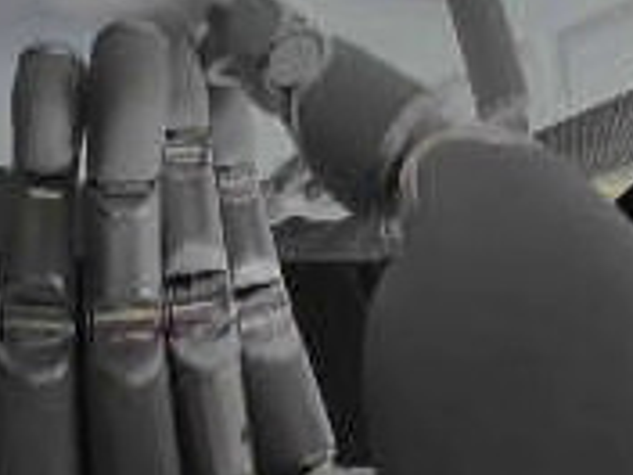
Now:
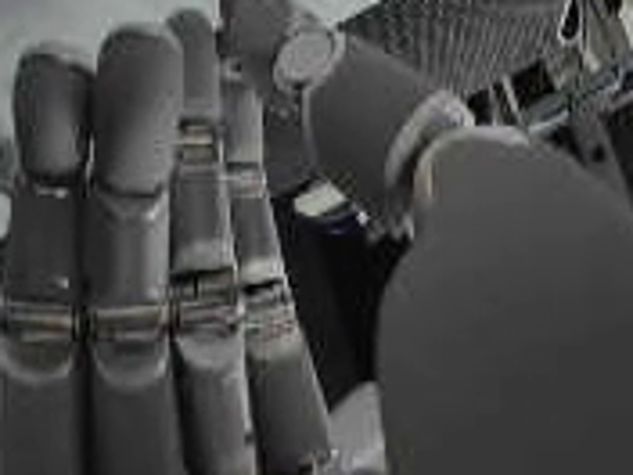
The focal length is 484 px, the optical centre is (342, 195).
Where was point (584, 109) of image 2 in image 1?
out of view
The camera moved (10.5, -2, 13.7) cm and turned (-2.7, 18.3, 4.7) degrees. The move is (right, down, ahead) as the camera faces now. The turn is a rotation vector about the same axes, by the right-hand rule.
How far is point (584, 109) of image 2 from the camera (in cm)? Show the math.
In image 1: out of view, so can't triangulate
Depth by eye ≈ 114.2 cm
